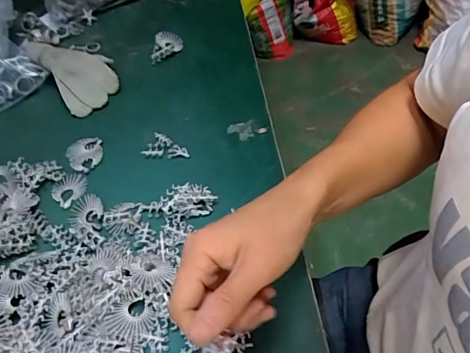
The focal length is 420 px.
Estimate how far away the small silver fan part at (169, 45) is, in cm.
62.4
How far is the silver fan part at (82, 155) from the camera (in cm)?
51.0
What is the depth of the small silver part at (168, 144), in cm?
49.7
